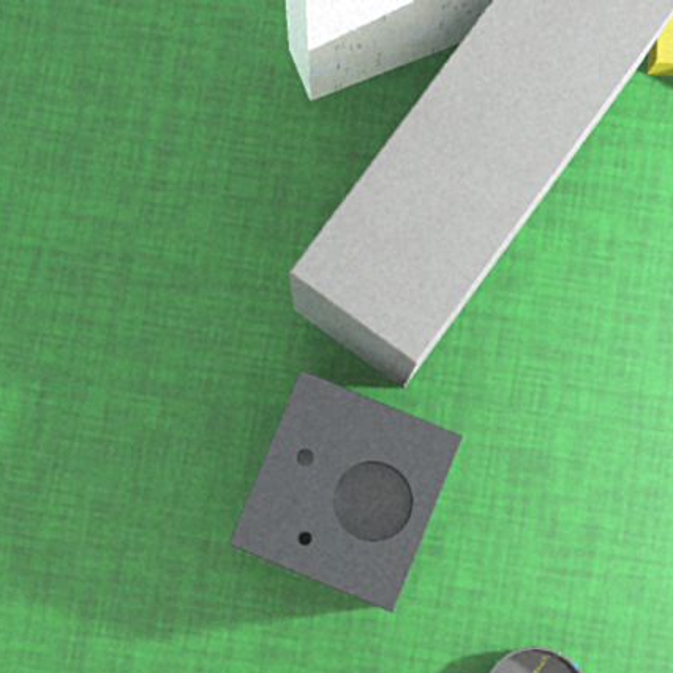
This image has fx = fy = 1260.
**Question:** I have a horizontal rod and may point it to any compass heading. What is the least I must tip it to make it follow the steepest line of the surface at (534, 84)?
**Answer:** Around 0°

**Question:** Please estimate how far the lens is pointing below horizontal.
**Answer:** Around 81°

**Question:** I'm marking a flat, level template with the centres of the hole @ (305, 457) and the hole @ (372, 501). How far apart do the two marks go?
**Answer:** Around 3.9cm

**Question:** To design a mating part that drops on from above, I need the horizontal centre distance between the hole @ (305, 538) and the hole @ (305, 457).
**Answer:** Around 3.8cm

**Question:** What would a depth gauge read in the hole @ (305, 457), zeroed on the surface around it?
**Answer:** Around 1.2cm

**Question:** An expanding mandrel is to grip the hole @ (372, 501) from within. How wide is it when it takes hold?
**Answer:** Around 3.8cm

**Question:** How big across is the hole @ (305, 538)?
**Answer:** Around 0.7cm

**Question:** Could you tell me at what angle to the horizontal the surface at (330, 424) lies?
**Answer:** Around 0°

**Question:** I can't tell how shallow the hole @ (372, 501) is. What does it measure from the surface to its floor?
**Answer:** Around 1.5cm

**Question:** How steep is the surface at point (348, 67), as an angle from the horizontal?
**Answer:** Around 90°

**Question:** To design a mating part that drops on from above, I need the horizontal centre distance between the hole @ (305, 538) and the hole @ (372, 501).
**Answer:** Around 3.7cm

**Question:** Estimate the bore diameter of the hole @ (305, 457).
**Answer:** Around 0.8cm

